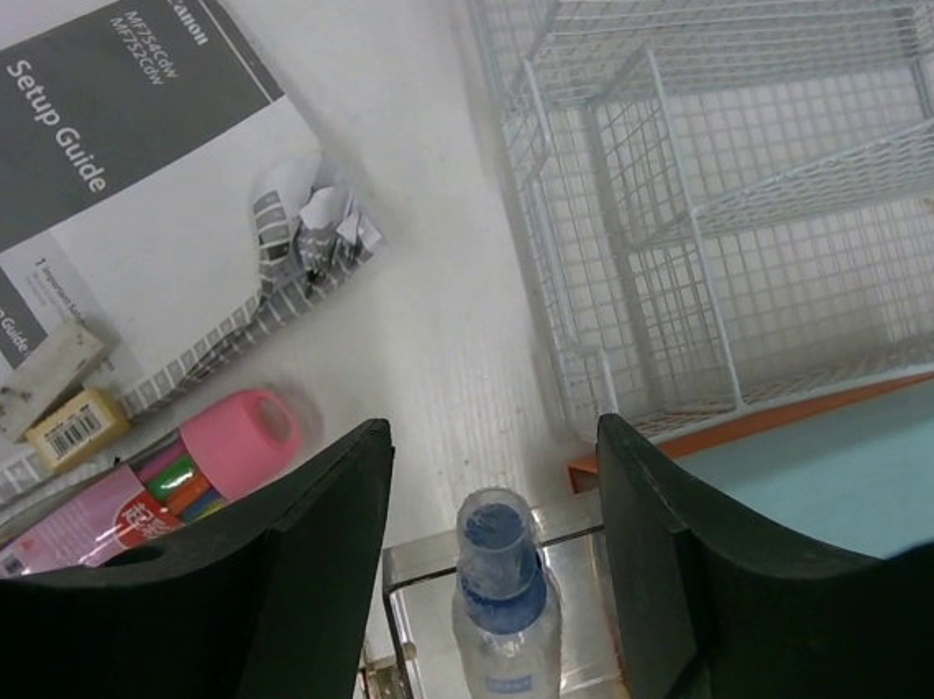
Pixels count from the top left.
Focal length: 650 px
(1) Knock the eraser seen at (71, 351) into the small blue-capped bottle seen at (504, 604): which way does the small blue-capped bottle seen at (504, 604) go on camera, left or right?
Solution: right
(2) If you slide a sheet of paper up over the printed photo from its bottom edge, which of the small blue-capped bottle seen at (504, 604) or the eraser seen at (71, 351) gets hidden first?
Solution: the small blue-capped bottle
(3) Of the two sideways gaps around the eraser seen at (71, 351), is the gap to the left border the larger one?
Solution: no
